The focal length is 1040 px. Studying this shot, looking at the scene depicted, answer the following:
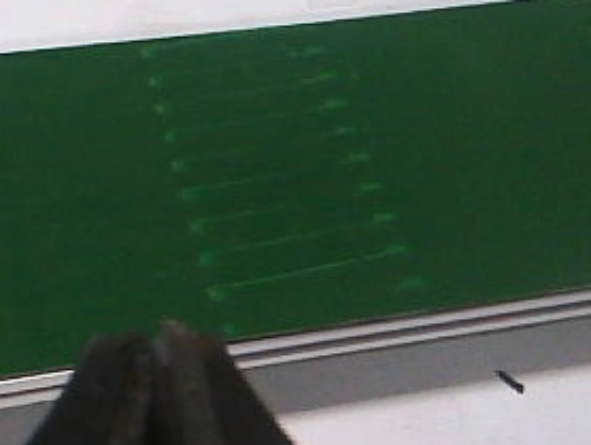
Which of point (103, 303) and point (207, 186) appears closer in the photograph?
point (103, 303)

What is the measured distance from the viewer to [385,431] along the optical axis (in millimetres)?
437

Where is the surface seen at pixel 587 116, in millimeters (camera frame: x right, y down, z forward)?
(121, -45, 460)

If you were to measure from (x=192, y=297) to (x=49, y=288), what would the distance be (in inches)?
2.01

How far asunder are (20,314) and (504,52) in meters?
0.245

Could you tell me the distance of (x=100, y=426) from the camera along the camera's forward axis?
9.3 centimetres

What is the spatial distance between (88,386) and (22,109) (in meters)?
0.324

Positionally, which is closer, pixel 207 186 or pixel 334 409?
pixel 207 186

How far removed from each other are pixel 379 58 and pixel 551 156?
0.266 feet

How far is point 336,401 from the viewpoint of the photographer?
44.0 cm

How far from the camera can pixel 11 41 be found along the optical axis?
51.3cm

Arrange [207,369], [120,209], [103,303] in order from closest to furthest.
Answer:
[207,369] < [103,303] < [120,209]

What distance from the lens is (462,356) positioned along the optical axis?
0.464 m

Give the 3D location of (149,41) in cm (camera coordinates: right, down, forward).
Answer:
(-6.2, -7.7, 43.9)

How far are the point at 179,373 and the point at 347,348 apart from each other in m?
0.290

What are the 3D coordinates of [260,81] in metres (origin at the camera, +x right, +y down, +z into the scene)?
(-0.015, -0.059, 0.438)

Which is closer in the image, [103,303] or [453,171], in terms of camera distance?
[103,303]

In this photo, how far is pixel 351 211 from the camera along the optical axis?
1.342 feet

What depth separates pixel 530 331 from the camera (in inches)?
18.81

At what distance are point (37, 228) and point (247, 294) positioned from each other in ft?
0.266

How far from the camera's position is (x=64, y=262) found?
0.372 m

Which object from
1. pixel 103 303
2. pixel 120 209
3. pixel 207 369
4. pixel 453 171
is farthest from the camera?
pixel 453 171

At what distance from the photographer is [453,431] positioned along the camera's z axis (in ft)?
1.454
